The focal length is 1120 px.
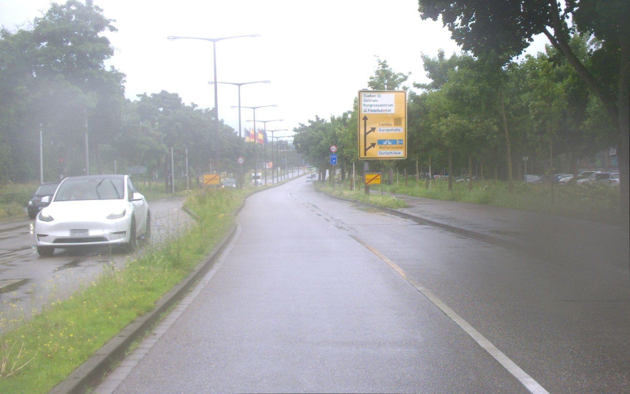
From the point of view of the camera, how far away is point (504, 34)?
31.5 m

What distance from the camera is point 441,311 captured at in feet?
42.0

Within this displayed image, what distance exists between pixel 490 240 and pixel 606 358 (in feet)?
56.3

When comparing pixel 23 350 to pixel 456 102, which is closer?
pixel 23 350

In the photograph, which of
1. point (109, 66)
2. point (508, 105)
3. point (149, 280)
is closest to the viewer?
point (149, 280)

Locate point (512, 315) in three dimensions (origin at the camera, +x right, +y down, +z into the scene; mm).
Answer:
(2219, 1352, 12494)

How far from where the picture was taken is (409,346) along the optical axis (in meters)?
10.2

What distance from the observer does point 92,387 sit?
25.0 ft

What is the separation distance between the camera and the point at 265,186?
63312 mm

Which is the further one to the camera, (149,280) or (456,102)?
(456,102)

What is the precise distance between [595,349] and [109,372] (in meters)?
4.59

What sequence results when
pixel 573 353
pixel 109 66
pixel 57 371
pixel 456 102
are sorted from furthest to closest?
pixel 109 66 → pixel 456 102 → pixel 573 353 → pixel 57 371

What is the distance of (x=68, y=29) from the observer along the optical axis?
66098mm

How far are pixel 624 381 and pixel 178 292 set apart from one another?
6.31 m

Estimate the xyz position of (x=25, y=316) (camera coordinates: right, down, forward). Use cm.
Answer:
(-231, 98, 900)

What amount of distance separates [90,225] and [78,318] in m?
12.0

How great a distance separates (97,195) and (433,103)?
48.3 metres

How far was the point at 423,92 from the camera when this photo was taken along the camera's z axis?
7138cm

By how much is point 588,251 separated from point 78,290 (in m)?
11.2

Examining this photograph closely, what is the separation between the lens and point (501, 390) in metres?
8.09

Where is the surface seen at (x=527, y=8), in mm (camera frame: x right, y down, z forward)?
(5916, -5054, 31051)

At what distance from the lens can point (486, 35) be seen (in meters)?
31.9

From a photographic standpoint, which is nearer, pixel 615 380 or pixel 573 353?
pixel 615 380
